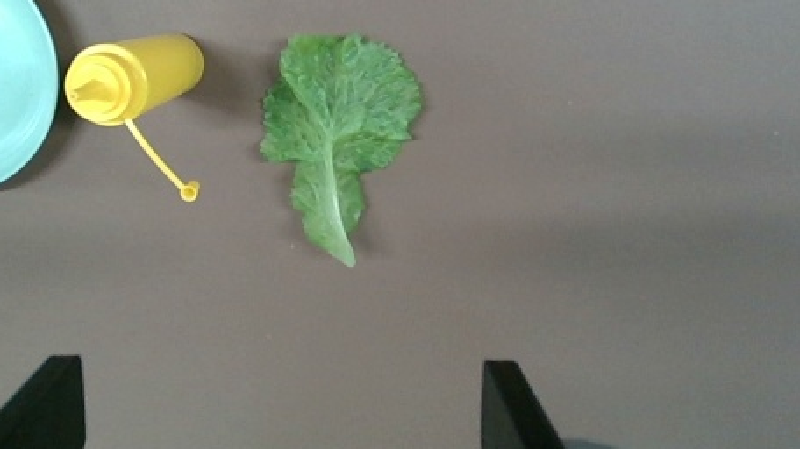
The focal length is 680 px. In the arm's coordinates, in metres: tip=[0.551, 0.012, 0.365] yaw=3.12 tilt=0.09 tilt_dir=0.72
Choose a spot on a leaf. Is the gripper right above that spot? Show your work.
Leaf: at (342, 104)
Where the gripper would land: (345, 128)
Offset right in the image ≈ -0.002 m
Offset up in the image ≈ 0.017 m
Image right, in the arm's axes = (cos(yaw), sin(yaw)) = (cos(3.12), sin(3.12)) = (-1.000, 0.022)
Image up, in the arm's axes = (-sin(yaw), cos(yaw)) = (-0.022, -1.000)
Move = offset right · image right + offset up · image up = -0.002 · (-1.000, 0.022) + 0.017 · (-0.022, -1.000) = (0.002, -0.017) m
Target = tip + move = (0.551, 0.012) + (0.002, -0.017) = (0.553, -0.005) m
Distance to move = √(0.002² + (-0.017)²) = 0.017 m
Lined up (within 0.02 m)? 0.017 < 0.02, so yes
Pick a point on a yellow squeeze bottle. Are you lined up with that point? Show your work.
Yellow squeeze bottle: at (116, 81)
Where the gripper would land: (345, 128)
Offset right in the image ≈ -0.122 m
Offset up in the image ≈ 0.049 m
Image right, in the arm's axes = (cos(yaw), sin(yaw)) = (cos(3.12), sin(3.12)) = (-1.000, 0.022)
Image up, in the arm's axes = (-sin(yaw), cos(yaw)) = (-0.022, -1.000)
Move = offset right · image right + offset up · image up = -0.122 · (-1.000, 0.022) + 0.049 · (-0.022, -1.000) = (0.121, -0.052) m
Target = tip + move = (0.551, 0.012) + (0.121, -0.052) = (0.672, -0.040) m
Distance to move = √(0.121² + (-0.052)²) = 0.132 m
Lined up (within 0.02 m)? 0.132 ≥ 0.02, so no
